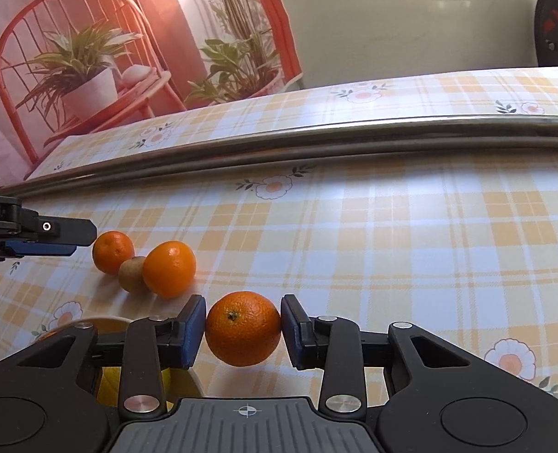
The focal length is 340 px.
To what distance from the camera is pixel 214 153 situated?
0.30m

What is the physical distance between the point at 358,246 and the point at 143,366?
16.9 centimetres

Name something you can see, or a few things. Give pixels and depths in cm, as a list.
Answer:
- tablecloth (420, 251): 19.8 cm
- orange (243, 327): 12.6 cm

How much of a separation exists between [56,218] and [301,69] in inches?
45.68

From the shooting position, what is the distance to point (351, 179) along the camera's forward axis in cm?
26.1

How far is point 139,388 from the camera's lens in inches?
2.28

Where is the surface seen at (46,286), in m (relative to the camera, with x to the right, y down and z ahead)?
(-0.224, 0.059, 0.274)

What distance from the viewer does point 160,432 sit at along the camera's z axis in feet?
0.15

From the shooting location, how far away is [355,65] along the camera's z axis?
121.7 centimetres

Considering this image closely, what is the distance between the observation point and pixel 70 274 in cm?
27.7

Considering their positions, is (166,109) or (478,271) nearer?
(478,271)

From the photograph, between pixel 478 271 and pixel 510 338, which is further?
pixel 478 271

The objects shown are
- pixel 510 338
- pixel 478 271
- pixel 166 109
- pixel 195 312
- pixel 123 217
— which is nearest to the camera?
pixel 195 312

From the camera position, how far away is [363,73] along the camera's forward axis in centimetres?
123.5

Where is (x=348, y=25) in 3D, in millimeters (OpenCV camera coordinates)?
(277, -744, 1103)

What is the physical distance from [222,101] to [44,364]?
39.33 inches

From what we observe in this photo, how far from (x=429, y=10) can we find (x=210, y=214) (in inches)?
48.55

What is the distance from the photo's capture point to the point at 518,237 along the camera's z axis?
0.18 metres
